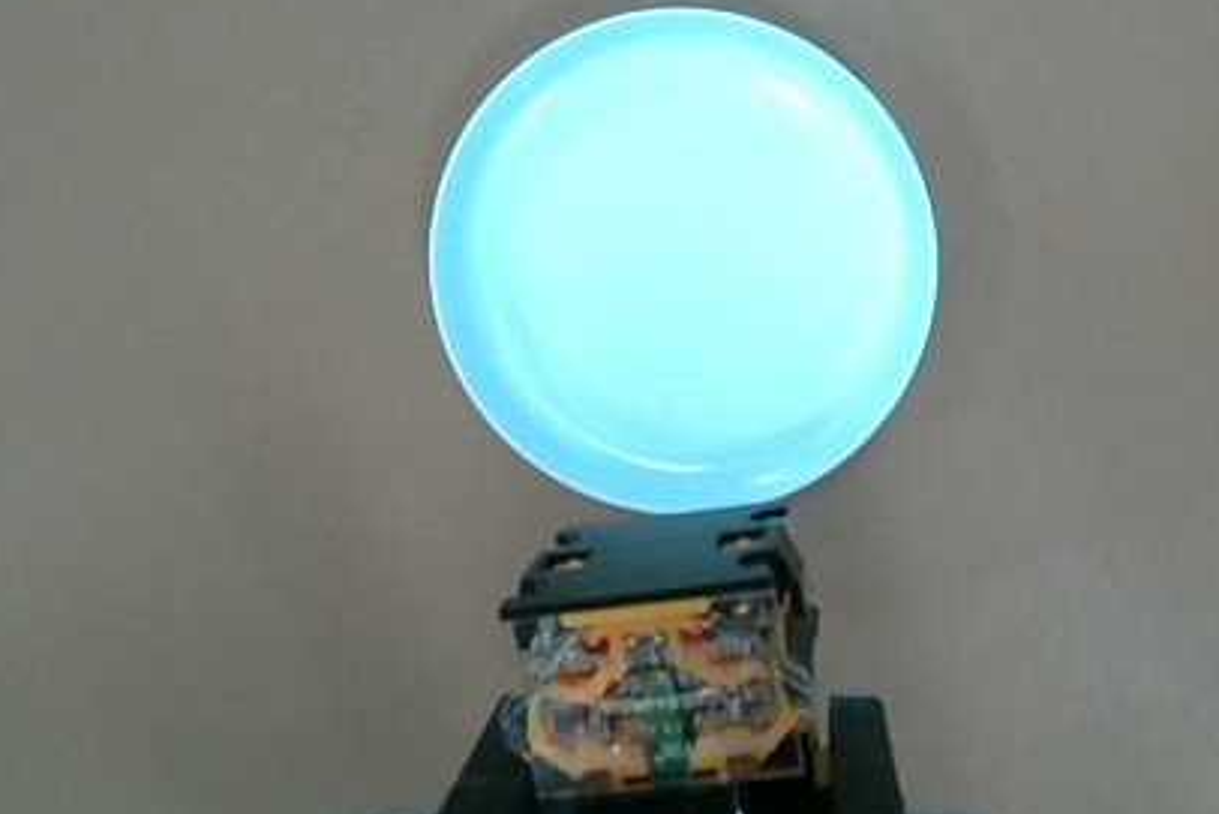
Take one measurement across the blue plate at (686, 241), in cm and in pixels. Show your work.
Real size ≈ 18.6 cm
Edge pixels: (430, 261), (935, 261)
Apparent size = 935 − 430 = 505 px
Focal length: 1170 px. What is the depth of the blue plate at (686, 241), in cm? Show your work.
Depth = focal length × real size ÷ apparent size = 1170 × 18.6 ÷ 505 = 43.1 cm
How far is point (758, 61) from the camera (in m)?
0.424
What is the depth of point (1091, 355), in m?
0.451
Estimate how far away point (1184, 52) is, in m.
0.428
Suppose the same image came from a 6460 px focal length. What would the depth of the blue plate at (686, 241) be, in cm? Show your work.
Depth = focal length × real size ÷ apparent size = 6460 × 18.6 ÷ 505 = 237.9 cm
